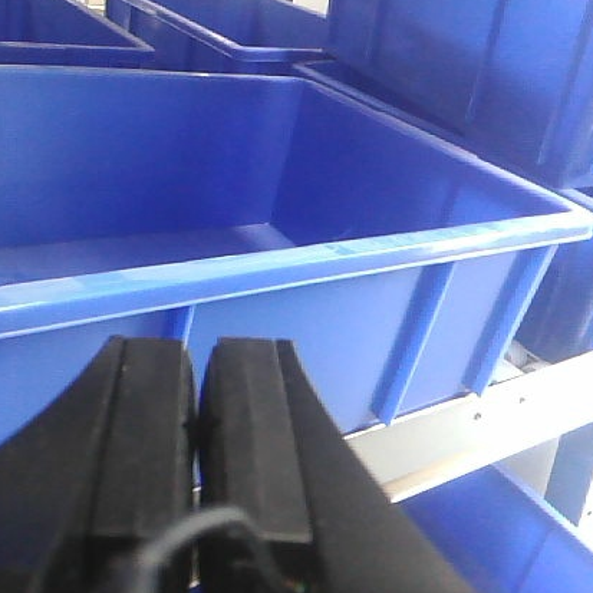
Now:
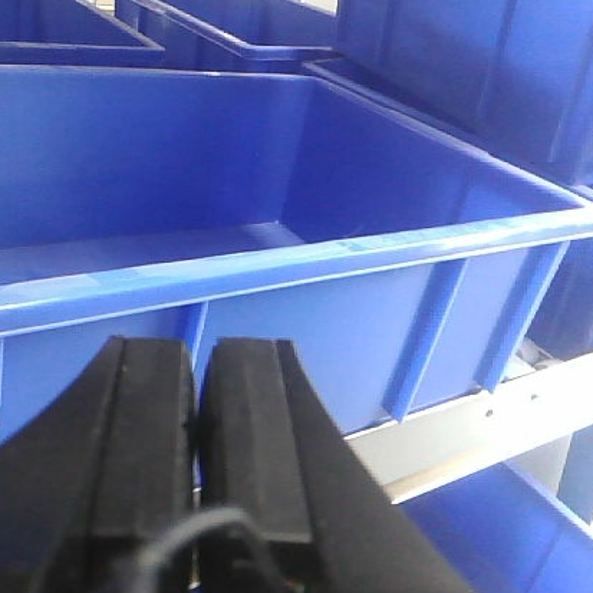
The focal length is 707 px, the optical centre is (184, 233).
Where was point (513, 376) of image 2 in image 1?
[501, 379]
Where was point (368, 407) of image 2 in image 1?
[356, 410]
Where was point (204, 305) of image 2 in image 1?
[191, 308]
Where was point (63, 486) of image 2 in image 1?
on the gripper
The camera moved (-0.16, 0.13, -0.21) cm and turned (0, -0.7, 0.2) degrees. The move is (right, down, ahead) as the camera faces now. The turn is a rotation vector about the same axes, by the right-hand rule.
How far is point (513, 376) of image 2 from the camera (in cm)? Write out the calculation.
In image 1: (501, 379)
Lens distortion: small
Corrected for the turn = (501, 379) rotated by (0, 0.7, -0.2) degrees = (512, 379)
Parallax in y = 379 - 376 = 3 px, too small to triangulate
Depth ~ 60.7 cm
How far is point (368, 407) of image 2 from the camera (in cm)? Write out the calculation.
In image 1: (356, 410)
Lens distortion: small
Corrected for the turn = (356, 410) rotated by (0, 0.7, -0.2) degrees = (366, 410)
Parallax in y = 410 - 407 = 3 px, too small to triangulate
Depth ~ 49.7 cm
